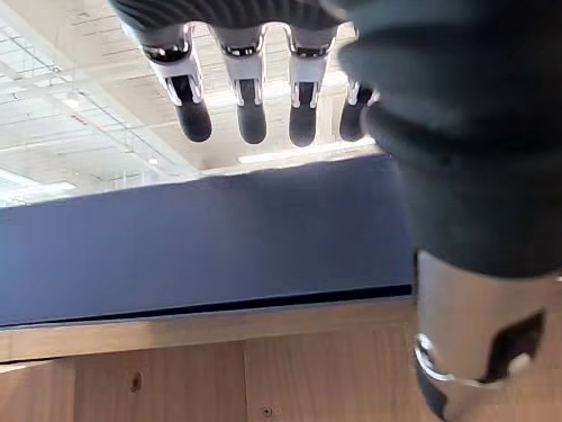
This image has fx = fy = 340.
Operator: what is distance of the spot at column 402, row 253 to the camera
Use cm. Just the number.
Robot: 12.2
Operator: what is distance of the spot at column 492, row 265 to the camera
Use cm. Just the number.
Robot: 5.1
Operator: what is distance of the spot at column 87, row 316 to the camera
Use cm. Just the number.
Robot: 13.9
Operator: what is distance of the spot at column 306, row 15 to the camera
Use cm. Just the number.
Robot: 7.0
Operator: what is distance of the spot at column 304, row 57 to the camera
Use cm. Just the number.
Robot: 11.7
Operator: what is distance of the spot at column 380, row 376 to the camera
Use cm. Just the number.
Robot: 37.2
